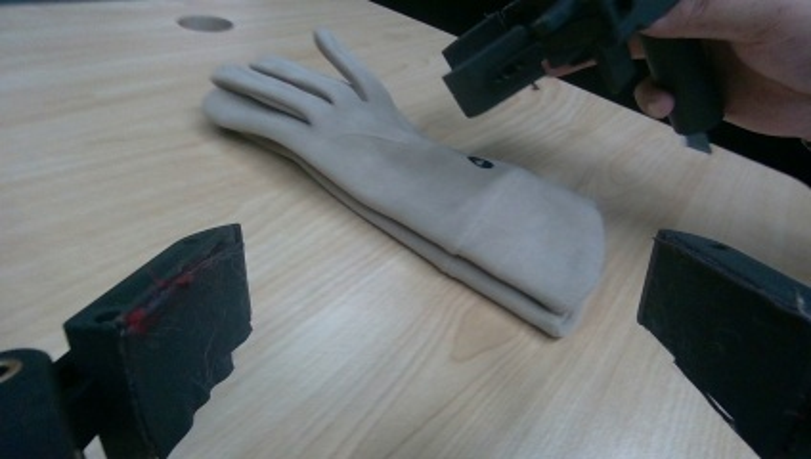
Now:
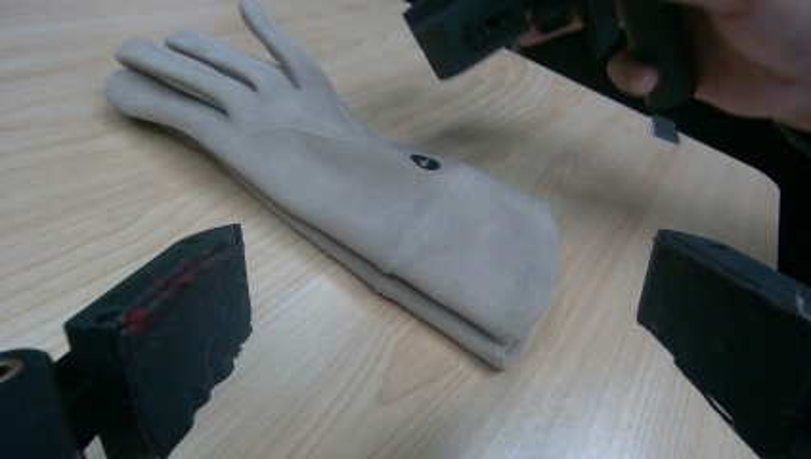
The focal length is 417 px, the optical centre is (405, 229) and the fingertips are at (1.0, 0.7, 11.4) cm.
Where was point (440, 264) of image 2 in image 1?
[500, 246]
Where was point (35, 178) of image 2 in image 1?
[152, 177]
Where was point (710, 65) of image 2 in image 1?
[734, 89]
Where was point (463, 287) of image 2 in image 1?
[521, 265]
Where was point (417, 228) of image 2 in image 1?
[478, 216]
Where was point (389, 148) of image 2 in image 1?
[448, 150]
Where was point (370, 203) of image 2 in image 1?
[434, 196]
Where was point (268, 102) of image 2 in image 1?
[343, 112]
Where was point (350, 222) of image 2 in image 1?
[419, 211]
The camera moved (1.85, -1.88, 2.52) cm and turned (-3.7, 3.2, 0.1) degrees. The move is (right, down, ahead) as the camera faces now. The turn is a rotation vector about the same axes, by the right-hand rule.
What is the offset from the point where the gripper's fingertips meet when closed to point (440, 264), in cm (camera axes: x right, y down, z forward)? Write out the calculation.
In image 1: (500, 246)
Lens distortion: small
Corrected for the turn = (500, 246) rotated by (3.7, -3.2, -0.1) degrees = (476, 219)
Shift in y = 219 - 264 = -45 px
Pixels from centre = 219 - 229 = -10 px
Depth = (focal length * move down - pixels from centre * move ahead) / shift = (417 * (-1.88) - (-10) * 2.52) / (-45) = (-783.96 - (-25.2)) / (-45) = -758.76 / (-45) = 16.9 cm
Right of the camera = (x - centre x) * depth / focal length = (440 - 405) * 16.9 / 417 = 1.4 cm
Down from the camera = (y - centre y) * depth / focal length = (264 - 229) * 16.9 / 417 = 1.4 cm
Offset = (right, down, depth) - fingertips = (1.4, 1.4, 16.9) - (1.0, 0.7, 11.4) = (0.4, 0.7, 5.5) cm
Would closing now pinch that exact spot? no
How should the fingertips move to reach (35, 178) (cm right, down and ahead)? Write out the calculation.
In image 1: (152, 177)
Lens distortion: small
Corrected for the turn = (152, 177) rotated by (3.7, -3.2, -0.1) degrees = (116, 147)
Shift in x = 116 - 35 = 81 px
Pixels from centre = 116 - 405 = -289 px
Depth = (focal length * move right - pixels from centre * move ahead) / shift = (417 * 1.85 - (-289) * 2.52) / 81 = (771.45 - (-728.28)) / 81 = 1499.73 / 81 = 18.5 cm
Right of the camera: about -16.6 cm
Down from the camera: about -2.3 cm
Offset = (right, down, depth) - fingertips = (-16.6, -2.3, 18.5) - (1.0, 0.7, 11.4) = (-17.6, -3.0, 7.1) cm
Would closing now pinch that exact spot? no
